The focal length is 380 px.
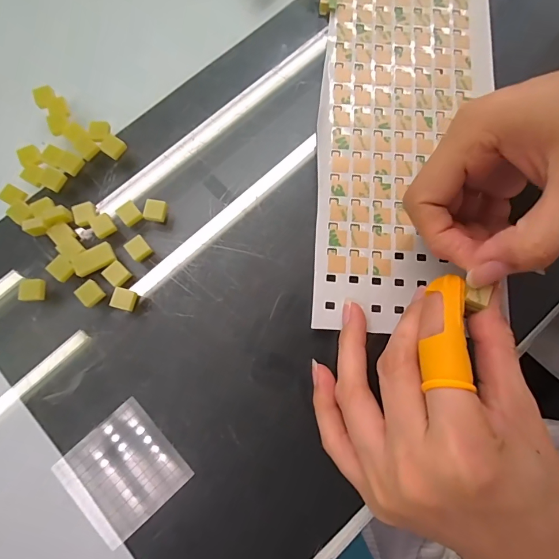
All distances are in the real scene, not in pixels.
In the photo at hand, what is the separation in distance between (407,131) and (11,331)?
940mm

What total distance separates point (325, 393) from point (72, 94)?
1.14 m

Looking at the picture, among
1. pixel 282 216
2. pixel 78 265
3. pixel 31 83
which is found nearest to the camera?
pixel 78 265

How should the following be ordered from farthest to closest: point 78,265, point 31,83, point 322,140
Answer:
point 31,83 > point 322,140 > point 78,265

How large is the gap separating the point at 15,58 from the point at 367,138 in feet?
3.53

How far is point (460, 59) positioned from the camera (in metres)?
0.23

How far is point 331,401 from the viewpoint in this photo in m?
0.18

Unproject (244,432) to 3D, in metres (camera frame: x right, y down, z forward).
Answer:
(-0.037, 0.161, 0.399)

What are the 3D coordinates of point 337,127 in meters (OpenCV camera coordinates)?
(0.034, -0.089, 0.221)

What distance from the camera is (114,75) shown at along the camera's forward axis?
1.01 m

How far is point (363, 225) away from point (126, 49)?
103.7 cm

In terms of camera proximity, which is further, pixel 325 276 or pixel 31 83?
pixel 31 83

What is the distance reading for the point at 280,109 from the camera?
3.140 ft

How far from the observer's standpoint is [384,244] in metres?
0.20

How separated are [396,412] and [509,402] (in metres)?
0.05

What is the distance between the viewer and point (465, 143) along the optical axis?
0.494 ft

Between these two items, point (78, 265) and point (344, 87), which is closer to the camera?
point (78, 265)

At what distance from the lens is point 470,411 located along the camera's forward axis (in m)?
0.14

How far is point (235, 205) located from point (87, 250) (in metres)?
0.69

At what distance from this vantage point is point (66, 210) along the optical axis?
0.20 metres

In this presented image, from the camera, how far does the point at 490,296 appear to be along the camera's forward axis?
16.3cm

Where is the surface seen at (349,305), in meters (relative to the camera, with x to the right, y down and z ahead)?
(0.035, 0.013, 0.190)

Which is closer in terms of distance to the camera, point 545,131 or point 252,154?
point 545,131
